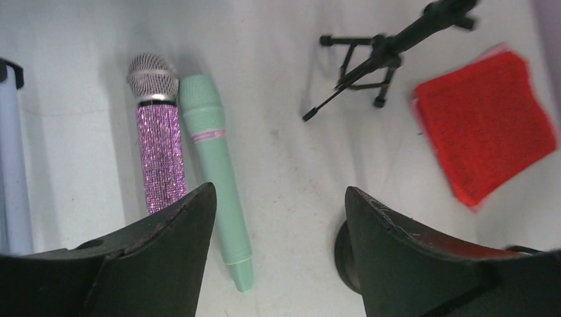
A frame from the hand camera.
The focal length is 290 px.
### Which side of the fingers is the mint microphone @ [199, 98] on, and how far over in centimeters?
Left by 8.2cm

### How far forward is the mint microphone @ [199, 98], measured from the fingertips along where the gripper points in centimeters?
15.2cm

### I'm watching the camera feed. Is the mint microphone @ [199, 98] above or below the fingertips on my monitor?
Above

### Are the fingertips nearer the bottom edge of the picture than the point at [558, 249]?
No

